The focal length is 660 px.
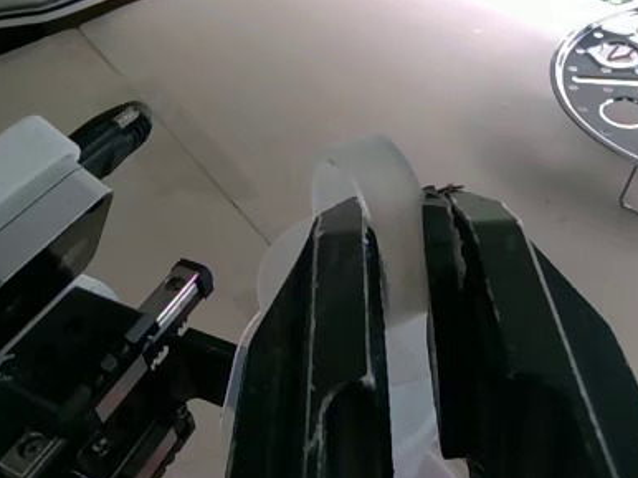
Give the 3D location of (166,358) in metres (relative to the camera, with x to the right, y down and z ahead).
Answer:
(-0.044, 0.034, 0.193)

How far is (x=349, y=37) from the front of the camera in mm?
570

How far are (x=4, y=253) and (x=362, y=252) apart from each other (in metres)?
0.093

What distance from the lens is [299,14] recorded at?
612mm

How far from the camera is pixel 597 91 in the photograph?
1.384ft

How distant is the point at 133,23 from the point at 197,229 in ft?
1.026

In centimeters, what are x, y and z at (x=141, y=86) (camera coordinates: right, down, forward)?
(-15.4, -13.2, 55.7)

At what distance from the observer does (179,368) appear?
0.198 meters

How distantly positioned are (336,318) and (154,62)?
0.564m

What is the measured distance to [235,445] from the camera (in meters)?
0.064

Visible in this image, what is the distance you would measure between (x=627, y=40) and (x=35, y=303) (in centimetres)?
43.8

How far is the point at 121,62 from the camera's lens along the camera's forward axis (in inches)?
23.32

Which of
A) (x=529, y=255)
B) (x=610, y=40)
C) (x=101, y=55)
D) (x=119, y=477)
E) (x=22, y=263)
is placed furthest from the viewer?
(x=101, y=55)

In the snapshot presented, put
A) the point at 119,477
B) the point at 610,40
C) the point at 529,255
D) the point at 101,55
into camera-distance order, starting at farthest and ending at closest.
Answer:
the point at 101,55, the point at 610,40, the point at 119,477, the point at 529,255

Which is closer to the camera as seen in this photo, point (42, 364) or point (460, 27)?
point (42, 364)

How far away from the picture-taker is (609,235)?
385mm

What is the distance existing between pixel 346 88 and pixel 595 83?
0.616ft

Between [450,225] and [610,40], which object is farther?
[610,40]

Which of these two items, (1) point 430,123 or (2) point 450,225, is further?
(1) point 430,123

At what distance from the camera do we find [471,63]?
52.0 centimetres

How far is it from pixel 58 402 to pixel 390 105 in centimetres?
37.9

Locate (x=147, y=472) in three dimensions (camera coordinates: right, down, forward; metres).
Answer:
(-0.048, 0.065, 0.192)

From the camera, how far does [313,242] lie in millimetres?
81
